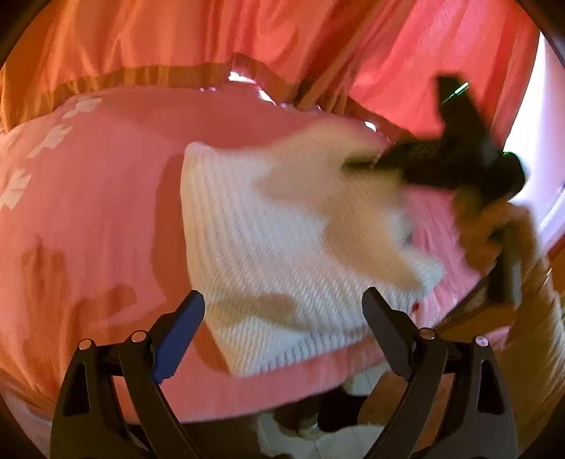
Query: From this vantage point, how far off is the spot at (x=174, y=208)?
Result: About 10.0 in.
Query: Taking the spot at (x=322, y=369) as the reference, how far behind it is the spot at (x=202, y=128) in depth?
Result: Around 6.1 in deeper.
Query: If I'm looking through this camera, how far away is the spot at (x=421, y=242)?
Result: Approximately 16.0 in.
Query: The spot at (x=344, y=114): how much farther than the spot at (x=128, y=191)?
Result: 14.1 in.
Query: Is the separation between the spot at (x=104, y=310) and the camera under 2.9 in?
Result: No.
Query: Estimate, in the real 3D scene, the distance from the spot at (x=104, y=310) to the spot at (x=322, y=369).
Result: 9.8 in
